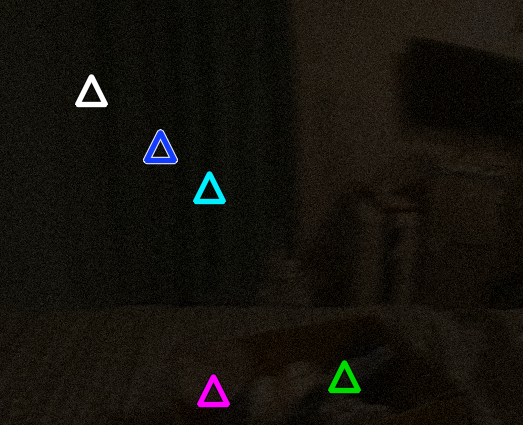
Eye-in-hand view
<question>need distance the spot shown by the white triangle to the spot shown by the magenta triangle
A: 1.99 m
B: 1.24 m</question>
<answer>A</answer>
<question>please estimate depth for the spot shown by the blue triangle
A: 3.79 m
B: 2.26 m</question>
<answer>B</answer>
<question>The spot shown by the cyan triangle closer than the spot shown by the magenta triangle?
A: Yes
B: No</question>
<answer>B</answer>
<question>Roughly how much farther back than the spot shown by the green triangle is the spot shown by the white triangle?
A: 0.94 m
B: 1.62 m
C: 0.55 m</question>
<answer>B</answer>
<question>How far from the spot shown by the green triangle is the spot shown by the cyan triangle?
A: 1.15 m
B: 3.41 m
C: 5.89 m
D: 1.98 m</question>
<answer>D</answer>
